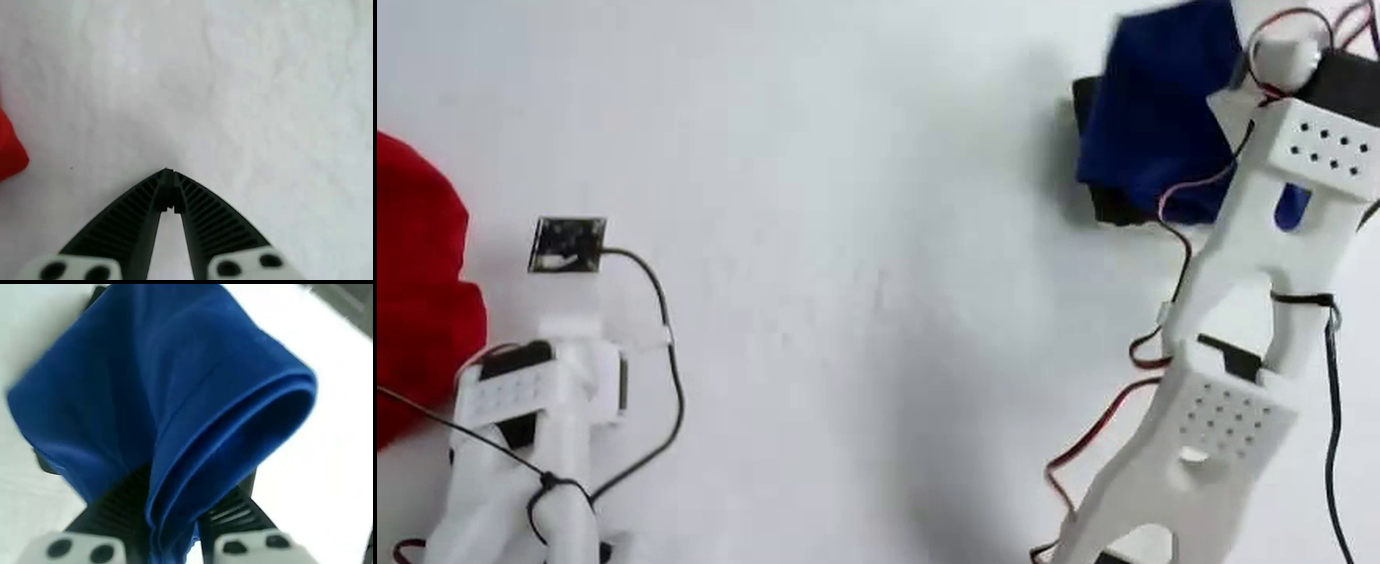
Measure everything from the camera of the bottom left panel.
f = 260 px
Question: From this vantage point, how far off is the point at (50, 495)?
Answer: Looks like 0.208 m.

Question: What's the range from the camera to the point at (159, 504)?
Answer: Approximately 0.094 m.

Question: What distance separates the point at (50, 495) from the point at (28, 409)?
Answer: Estimated: 0.070 m.

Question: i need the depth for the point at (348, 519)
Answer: 0.334 m, roughly.

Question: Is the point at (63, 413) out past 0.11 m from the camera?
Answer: Yes

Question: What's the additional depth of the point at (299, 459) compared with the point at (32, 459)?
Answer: 0.098 m.

